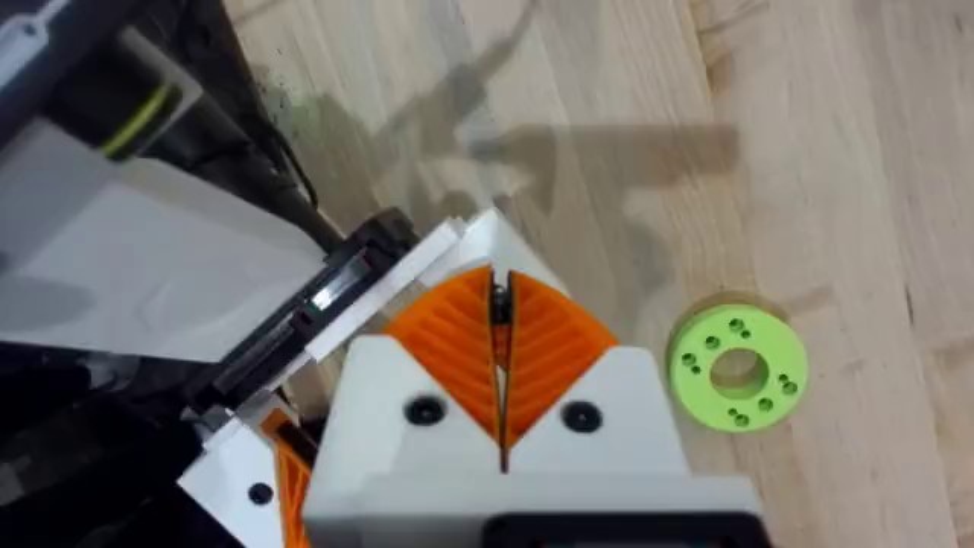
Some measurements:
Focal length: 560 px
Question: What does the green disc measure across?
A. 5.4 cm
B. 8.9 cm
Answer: B

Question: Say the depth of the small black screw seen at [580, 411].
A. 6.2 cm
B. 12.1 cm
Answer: B

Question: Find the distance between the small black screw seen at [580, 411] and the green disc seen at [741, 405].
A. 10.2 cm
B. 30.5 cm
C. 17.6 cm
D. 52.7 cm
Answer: B

